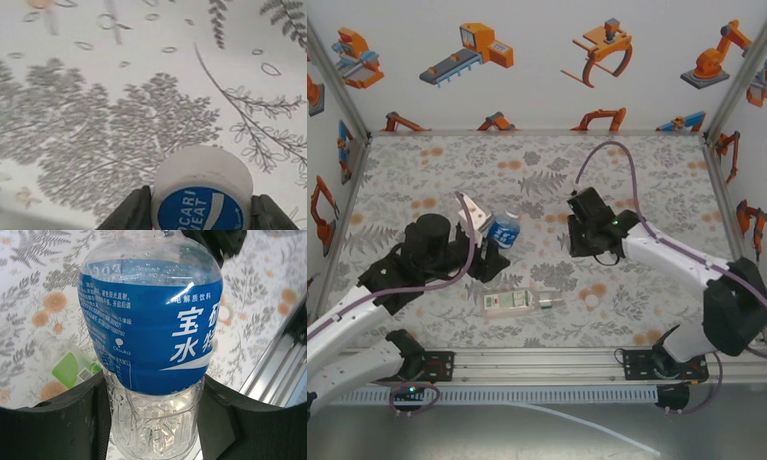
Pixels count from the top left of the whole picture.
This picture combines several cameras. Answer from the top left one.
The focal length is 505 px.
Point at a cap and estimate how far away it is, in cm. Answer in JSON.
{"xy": [200, 211], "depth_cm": 13.8}
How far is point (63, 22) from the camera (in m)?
0.219
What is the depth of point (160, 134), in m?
0.230
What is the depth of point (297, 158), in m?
0.225
